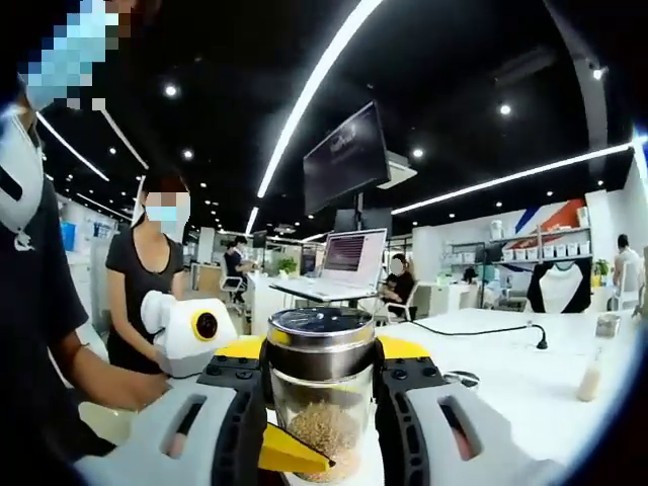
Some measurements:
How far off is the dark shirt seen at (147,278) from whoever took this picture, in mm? 571
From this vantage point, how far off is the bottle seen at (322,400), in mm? 77
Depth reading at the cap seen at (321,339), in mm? 79
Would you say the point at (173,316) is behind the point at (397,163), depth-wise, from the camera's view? No.
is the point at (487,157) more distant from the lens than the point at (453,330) Yes.
